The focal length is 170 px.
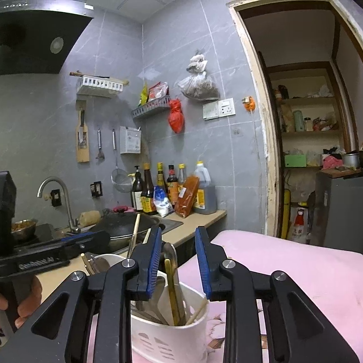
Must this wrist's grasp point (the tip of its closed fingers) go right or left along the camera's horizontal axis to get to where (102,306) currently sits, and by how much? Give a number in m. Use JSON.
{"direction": "left", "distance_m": 0.026}

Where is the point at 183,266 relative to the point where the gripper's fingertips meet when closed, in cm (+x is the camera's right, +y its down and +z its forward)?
(0.8, 16.6, 25.8)

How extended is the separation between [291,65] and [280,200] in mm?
1711

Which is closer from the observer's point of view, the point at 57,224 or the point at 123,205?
the point at 57,224

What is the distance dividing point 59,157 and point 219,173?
79.5cm

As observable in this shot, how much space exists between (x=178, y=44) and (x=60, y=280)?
1278mm

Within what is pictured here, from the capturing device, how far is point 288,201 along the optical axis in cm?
145.3

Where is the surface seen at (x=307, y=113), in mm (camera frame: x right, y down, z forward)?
(1425, -769, 1446)

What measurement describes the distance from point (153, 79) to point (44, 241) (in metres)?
1.104

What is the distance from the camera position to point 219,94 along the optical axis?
0.759 meters

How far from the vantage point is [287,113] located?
155.7 centimetres

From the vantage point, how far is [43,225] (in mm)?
543

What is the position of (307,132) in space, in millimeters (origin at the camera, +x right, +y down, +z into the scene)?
(1365, -536, 1442)

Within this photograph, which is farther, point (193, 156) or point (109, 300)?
point (193, 156)

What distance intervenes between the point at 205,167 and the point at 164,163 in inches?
11.22

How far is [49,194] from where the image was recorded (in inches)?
24.76

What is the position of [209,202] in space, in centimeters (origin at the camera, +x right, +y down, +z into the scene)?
(13.3, 9.7, 79.7)

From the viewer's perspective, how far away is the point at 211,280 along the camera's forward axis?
70 millimetres

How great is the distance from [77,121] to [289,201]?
1844 millimetres

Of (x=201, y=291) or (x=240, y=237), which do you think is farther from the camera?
(x=240, y=237)

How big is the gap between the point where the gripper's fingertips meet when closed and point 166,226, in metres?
0.571

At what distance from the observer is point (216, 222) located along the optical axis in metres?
0.870

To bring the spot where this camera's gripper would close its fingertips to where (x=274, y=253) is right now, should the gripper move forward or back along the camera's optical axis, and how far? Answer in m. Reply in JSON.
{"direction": "forward", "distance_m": 0.234}

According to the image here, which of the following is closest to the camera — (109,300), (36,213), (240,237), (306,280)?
(109,300)

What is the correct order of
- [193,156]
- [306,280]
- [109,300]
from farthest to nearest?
[193,156]
[306,280]
[109,300]

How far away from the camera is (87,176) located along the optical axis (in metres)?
0.794

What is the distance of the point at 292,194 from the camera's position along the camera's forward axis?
1623 millimetres
